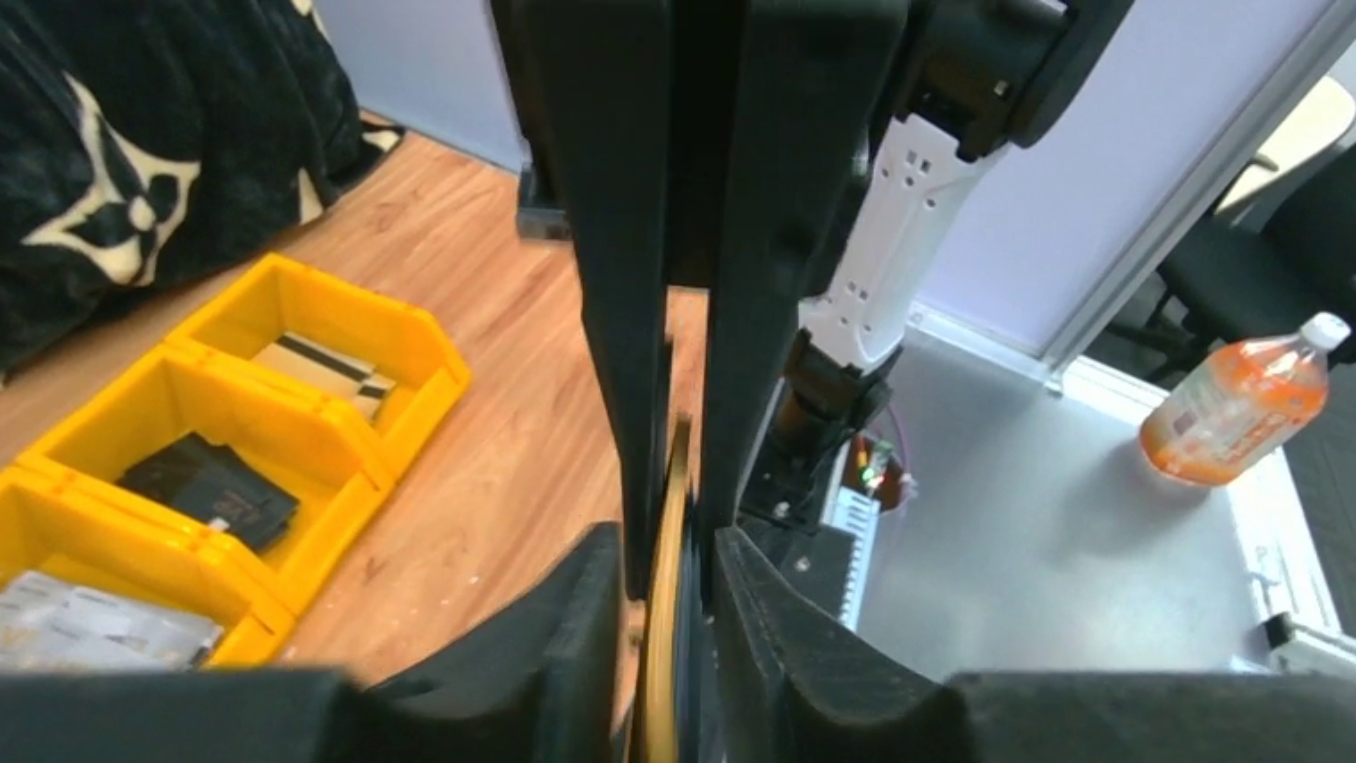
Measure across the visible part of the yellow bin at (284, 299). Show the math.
Actual span ≈ 18.5 cm
Opposite edges: (231, 286), (444, 415)
Apparent span = √((444 − 231)² + (415 − 286)²) = 249 px
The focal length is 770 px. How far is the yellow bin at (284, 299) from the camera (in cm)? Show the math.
Distance from the camera = focal length × actual span ÷ apparent span = 770 × 18.5 ÷ 249 = 57.2 cm
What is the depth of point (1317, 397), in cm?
71.6
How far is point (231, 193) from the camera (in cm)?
63.7
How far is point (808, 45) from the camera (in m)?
0.10
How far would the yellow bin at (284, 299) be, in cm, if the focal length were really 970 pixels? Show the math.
Distance from the camera = focal length × actual span ÷ apparent span = 970 × 18.5 ÷ 249 = 72.1 cm
